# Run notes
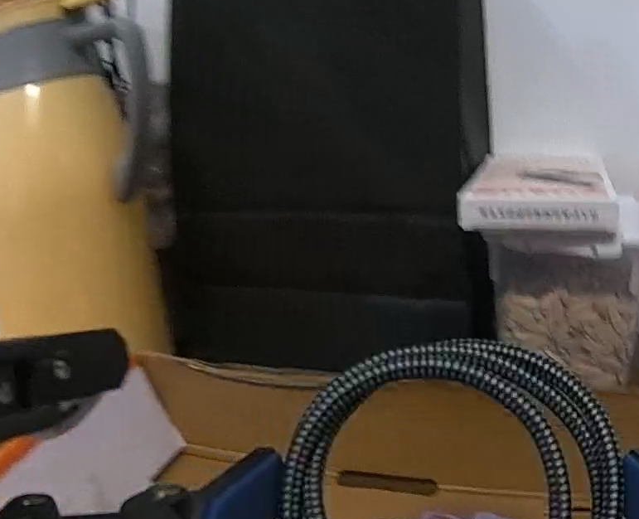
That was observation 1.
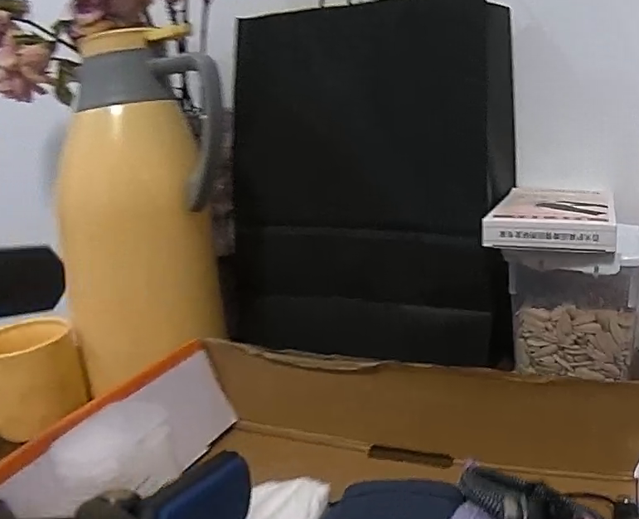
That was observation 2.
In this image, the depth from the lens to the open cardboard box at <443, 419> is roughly thirty-eight centimetres.
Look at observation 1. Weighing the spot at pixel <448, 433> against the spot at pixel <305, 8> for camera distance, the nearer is the spot at pixel <448, 433>.
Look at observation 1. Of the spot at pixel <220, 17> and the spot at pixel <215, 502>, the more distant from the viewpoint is the spot at pixel <220, 17>.
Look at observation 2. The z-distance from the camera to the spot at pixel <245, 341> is sixty-one centimetres.
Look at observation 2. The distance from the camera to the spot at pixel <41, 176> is eighty-nine centimetres.
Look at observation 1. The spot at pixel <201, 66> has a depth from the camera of forty-eight centimetres.
